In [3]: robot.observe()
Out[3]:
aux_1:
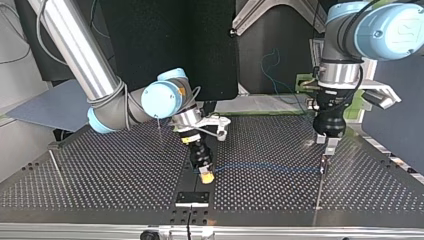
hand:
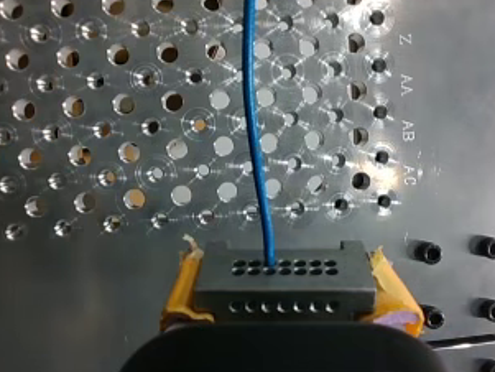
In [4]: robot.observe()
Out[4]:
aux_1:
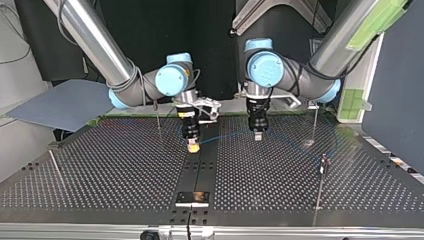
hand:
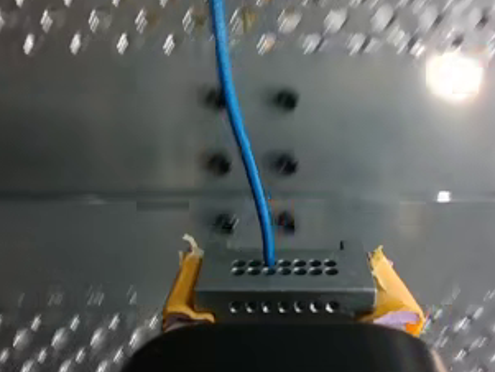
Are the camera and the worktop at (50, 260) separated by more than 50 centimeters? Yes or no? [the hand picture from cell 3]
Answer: no
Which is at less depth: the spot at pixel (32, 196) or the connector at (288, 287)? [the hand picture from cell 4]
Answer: the connector at (288, 287)
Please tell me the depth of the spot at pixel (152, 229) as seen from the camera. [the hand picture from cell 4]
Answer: around 24.1 centimeters
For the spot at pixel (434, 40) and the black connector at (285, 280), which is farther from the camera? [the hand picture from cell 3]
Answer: the spot at pixel (434, 40)
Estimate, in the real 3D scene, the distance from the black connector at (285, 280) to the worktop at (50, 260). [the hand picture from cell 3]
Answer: around 14.5 centimeters
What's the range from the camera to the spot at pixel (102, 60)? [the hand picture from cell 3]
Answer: around 21.1 centimeters
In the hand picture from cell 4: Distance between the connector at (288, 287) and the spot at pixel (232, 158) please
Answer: around 12.5 centimeters
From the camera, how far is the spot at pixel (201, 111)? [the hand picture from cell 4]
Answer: around 22.4 centimeters
